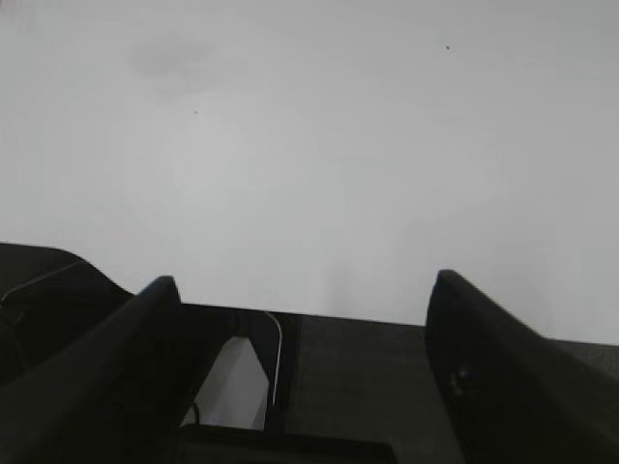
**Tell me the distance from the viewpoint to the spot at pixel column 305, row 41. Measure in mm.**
275

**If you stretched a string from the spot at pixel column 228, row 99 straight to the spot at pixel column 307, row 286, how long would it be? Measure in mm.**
118

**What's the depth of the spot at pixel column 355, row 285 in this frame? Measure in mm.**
271

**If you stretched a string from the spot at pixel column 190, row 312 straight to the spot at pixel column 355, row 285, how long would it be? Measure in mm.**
96

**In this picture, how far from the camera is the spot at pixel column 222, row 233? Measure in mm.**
274

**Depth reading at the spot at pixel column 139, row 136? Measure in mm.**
277

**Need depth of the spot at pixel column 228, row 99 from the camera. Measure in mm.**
276

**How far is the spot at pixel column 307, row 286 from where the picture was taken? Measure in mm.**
271

